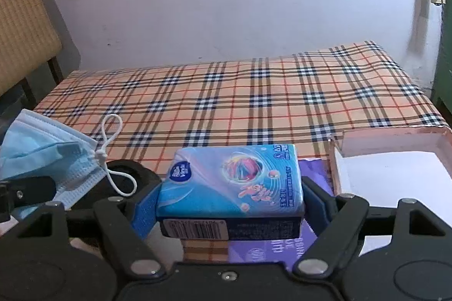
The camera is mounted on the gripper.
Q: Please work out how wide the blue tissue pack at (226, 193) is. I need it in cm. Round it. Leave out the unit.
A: 6
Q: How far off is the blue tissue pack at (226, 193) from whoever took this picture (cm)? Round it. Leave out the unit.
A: 12
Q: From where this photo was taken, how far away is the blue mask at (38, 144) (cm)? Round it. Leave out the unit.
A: 17
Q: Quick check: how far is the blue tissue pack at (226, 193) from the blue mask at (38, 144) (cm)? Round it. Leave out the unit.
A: 15
